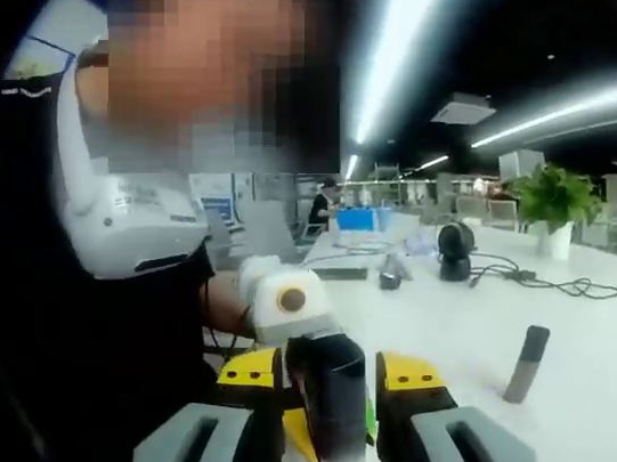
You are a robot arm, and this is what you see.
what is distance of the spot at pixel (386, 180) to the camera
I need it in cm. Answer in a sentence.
From the lens, the spot at pixel (386, 180) is about 529.5 centimetres away.
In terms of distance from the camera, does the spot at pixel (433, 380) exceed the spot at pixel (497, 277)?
no
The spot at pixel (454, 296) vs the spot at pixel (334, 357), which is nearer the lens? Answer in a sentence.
Between the spot at pixel (454, 296) and the spot at pixel (334, 357), the one that comes first in depth is the spot at pixel (334, 357).
